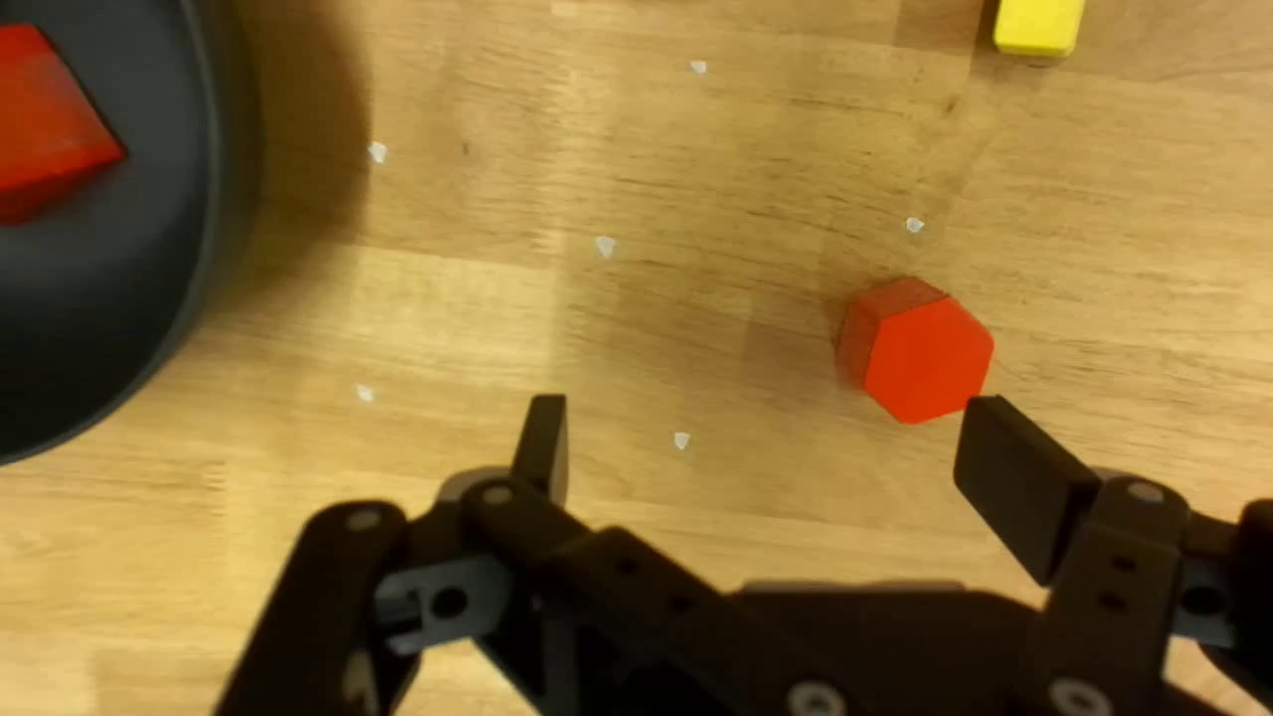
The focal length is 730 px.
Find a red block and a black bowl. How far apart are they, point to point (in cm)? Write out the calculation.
Red block: pixel (917, 346), depth ≈ 20.3 cm
Black bowl: pixel (112, 267), depth ≈ 21.9 cm
Offset in the image plane ≈ 23.7 cm
Depth offset = 21.9 - 20.3 = 1.6 cm
Straight-line distance = √(offset in the image plane² + depth offset²) = √(23.7² + 1.6²) = 23.8 cm
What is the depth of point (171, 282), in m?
0.210
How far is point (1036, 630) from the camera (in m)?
0.077
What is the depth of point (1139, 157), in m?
0.218
